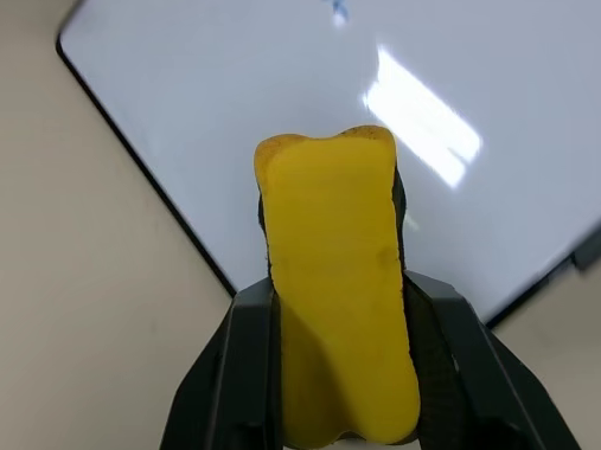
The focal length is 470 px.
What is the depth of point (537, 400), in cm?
6.5
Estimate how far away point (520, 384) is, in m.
0.066
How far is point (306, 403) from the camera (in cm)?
8.4
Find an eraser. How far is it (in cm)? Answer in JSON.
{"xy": [337, 288], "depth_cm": 8.7}
